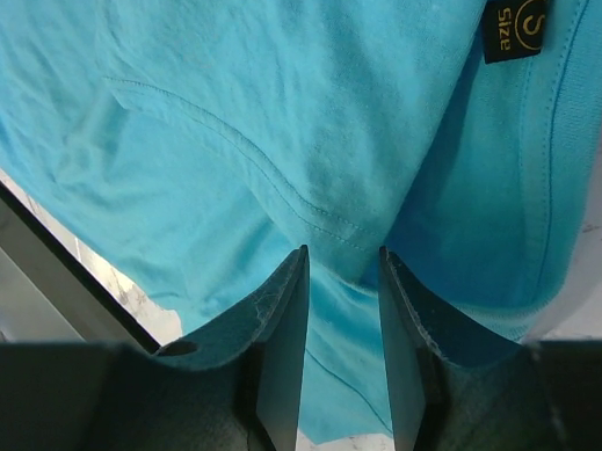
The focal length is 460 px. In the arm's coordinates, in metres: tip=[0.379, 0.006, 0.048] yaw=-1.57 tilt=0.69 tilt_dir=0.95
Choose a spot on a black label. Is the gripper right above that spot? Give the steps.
Black label: at (514, 19)
Going straight down, the gripper lands at: (372, 235)
Gap right in the picture ~ 0.036 m
Gap up in the picture ~ 0.075 m
Picture right, in the arm's axes = (cos(yaw), sin(yaw)) = (cos(-1.57), sin(-1.57)) = (0.001, -1.000)
Picture up, in the arm's axes = (-sin(yaw), cos(yaw)) = (1.000, 0.001)
Move = gap right * picture right + gap up * picture up = 0.036 * (0.001, -1.000) + 0.075 * (1.000, 0.001) = (0.075, -0.036) m
Goal = tip + move = (0.379, 0.006) + (0.075, -0.036) = (0.454, -0.030) m
Length of the move = sqrt(0.075**2 + (-0.036)**2) = 0.083 m
Lined up (within 0.02 m)? 0.083 >= 0.02, so no
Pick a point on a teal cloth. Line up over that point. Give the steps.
Teal cloth: at (219, 96)
Going straight down, the gripper lands at: (372, 235)
Gap right in the picture ~ -0.080 m
Gap up in the picture ~ 0.037 m
Picture right, in the arm's axes = (cos(yaw), sin(yaw)) = (cos(-1.57), sin(-1.57)) = (0.001, -1.000)
Picture up, in the arm's axes = (-sin(yaw), cos(yaw)) = (1.000, 0.001)
Move = gap right * picture right + gap up * picture up = -0.080 * (0.001, -1.000) + 0.037 * (1.000, 0.001) = (0.037, 0.080) m
Goal = tip + move = (0.379, 0.006) + (0.037, 0.080) = (0.416, 0.086) m
Length of the move = sqrt(0.037**2 + 0.080**2) = 0.088 m
Lined up already (within 0.02 m)? 0.088 >= 0.02, so no
